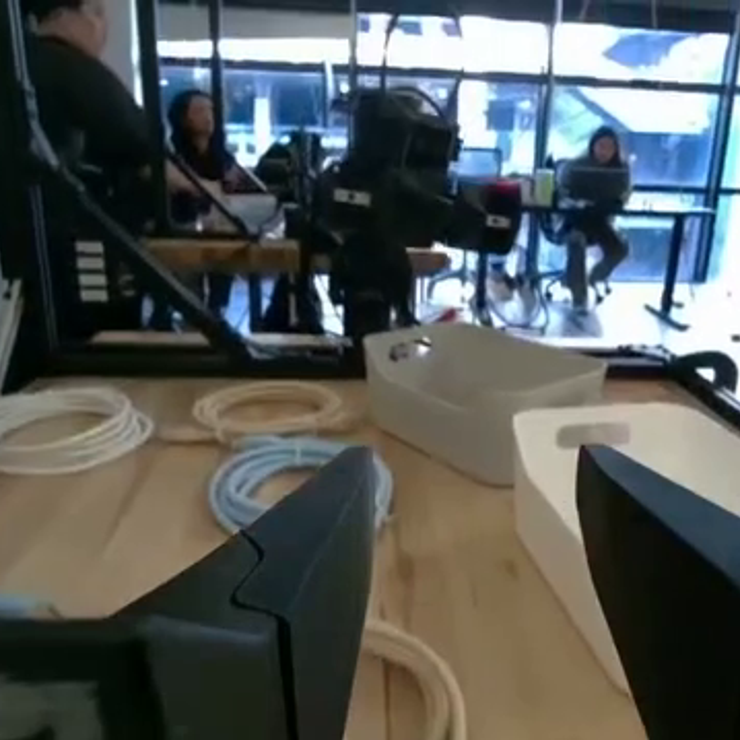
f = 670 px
how far do the fingers have to go forward to get to the light blue coil near (268, 454)
Options: 370 mm | 183 mm
Answer:
370 mm
From the jaws, how far left or right is the light blue coil near (268, 454)?
Options: 134 mm to the right | 134 mm to the left
Answer:
134 mm to the left
